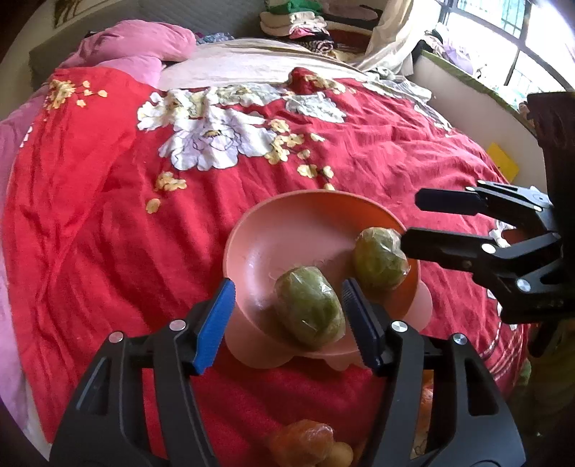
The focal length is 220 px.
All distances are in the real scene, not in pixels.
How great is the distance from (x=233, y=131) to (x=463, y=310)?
33.7 cm

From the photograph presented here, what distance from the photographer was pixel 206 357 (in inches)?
2.76

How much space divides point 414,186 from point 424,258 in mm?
180

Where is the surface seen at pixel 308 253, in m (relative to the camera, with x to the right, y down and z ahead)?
(0.017, 0.019, 0.179)

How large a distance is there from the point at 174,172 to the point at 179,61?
85.0cm

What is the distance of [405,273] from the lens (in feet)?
0.495

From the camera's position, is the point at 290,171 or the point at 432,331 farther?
the point at 290,171

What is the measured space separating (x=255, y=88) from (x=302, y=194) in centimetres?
34.3

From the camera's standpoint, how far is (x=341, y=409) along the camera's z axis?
11.1 cm

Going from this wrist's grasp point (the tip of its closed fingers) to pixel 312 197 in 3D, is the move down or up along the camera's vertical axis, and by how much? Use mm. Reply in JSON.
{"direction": "up", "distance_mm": 63}

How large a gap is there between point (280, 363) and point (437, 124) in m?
0.574

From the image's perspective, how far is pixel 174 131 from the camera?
26.1cm

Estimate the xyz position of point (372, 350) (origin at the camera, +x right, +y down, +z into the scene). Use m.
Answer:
(0.033, 0.046, 0.071)

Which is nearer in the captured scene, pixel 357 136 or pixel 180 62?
pixel 357 136

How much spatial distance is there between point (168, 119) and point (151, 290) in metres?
0.278

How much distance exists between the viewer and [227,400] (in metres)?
0.108

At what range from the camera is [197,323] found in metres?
0.078

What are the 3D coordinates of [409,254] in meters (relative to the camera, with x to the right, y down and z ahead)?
(0.066, 0.013, 0.107)

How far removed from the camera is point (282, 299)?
133 millimetres

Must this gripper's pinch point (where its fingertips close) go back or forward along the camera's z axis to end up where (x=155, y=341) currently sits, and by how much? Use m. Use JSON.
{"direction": "back", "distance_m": 0.067}

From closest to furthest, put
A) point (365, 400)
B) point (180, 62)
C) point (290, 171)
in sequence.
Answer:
point (365, 400)
point (290, 171)
point (180, 62)

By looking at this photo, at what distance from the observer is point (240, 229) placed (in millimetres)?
164

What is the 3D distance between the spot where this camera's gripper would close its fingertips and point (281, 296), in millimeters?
9

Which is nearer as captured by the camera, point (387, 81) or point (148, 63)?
point (148, 63)

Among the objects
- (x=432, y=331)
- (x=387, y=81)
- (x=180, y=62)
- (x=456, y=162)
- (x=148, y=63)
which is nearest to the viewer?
(x=432, y=331)

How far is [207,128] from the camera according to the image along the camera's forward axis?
26.2cm

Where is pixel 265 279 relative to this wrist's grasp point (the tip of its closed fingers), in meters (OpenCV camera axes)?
(-0.015, 0.001, 0.026)
